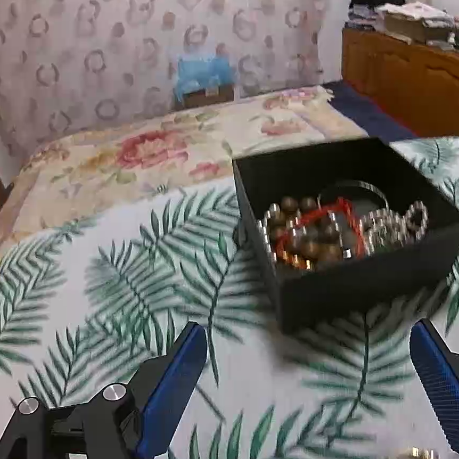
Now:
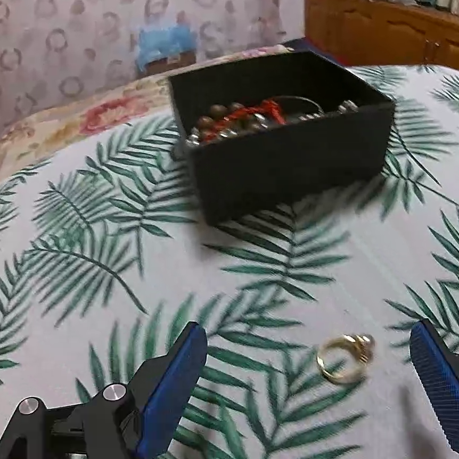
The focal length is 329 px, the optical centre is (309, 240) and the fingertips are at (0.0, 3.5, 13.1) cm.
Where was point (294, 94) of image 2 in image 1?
[358, 179]
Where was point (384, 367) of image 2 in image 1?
out of view
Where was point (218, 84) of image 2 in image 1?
[286, 170]
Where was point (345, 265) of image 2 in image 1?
[414, 382]
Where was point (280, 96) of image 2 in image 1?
[345, 182]
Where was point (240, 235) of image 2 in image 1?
[315, 345]
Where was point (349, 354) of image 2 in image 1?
out of view
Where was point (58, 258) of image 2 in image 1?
[120, 346]
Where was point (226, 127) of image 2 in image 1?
[300, 226]
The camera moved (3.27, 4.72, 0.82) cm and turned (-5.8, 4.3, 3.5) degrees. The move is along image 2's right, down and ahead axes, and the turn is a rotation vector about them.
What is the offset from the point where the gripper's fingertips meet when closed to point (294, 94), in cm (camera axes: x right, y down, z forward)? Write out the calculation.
Same point in image 1: (358, 179)
Lens distortion: too large to triangulate
Depth ≈ 27.8 cm
Right of the camera ≈ -1.3 cm
Down from the camera ≈ -13.3 cm
From the fingertips = (right, down, depth) − fingertips = (-1.3, -13.3, 27.8) − (0.0, 3.5, 13.1) = (-1.3, -16.8, 14.7) cm
Between the fingers? no
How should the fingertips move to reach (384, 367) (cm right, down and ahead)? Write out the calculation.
Same point in image 1: out of view, so can't triangulate
Depth ≈ 13.6 cm
Right of the camera ≈ 3.4 cm
Down from the camera ≈ 5.7 cm
From the fingertips = (right, down, depth) − fingertips = (3.4, 5.7, 13.6) − (0.0, 3.5, 13.1) = (3.4, 2.2, 0.5) cm
Between the fingers? no
